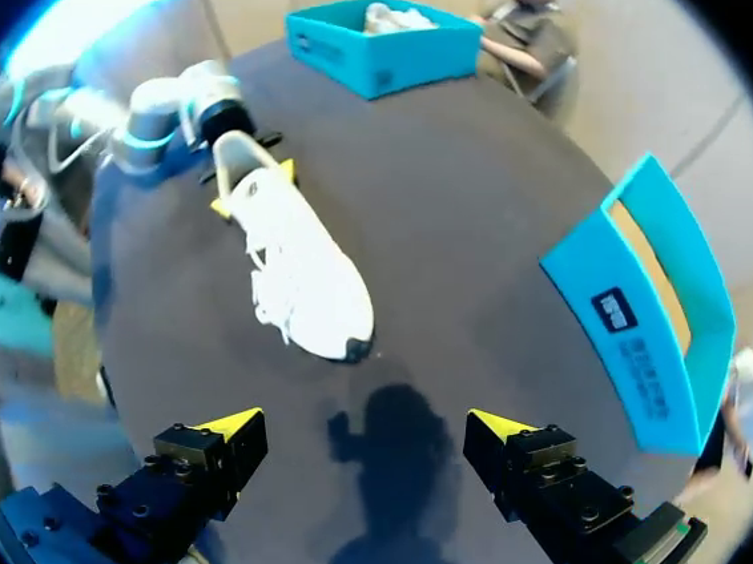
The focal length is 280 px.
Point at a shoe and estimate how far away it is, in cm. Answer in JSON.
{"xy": [310, 291], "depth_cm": 25.3}
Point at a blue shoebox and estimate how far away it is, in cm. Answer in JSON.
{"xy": [591, 281], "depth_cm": 24.8}
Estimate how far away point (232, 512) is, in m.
0.262
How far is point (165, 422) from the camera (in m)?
0.292
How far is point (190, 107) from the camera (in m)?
0.304
